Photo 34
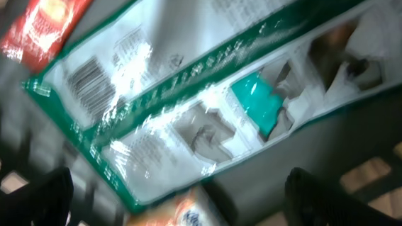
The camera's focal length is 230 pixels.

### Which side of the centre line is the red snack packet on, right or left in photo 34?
left

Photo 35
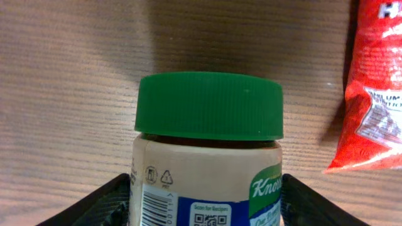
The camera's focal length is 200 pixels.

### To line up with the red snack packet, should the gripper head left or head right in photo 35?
right

